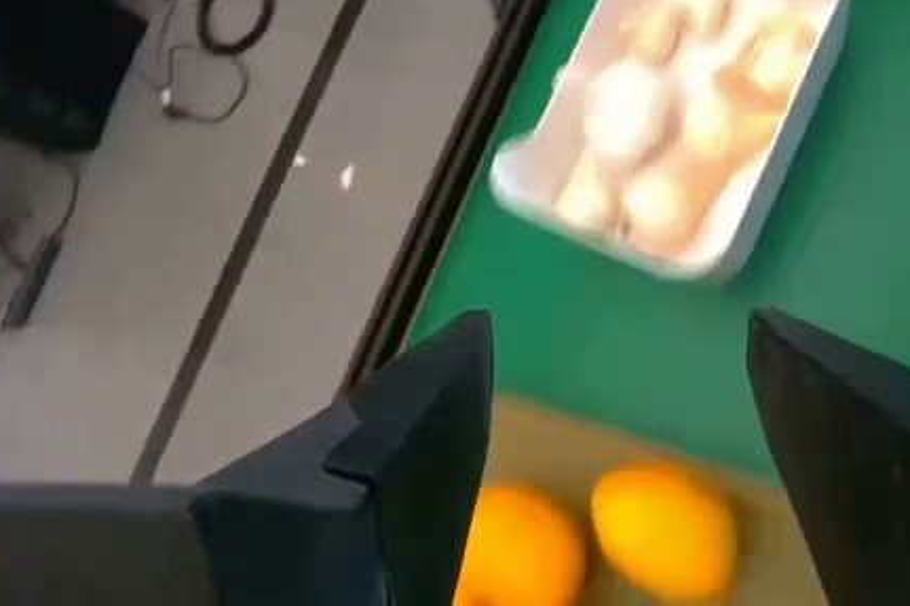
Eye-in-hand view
The left/right gap between the gripper fingers and the orange fruit at [666, 528] measures 0.041 m to the right.
Along the tool axis, the orange fruit at [666, 528] sits beyond the tool tip by 0.161 m.
The up/down offset of the orange fruit at [666, 528] from the tool axis, in the tool frame, is 0.188 m down.
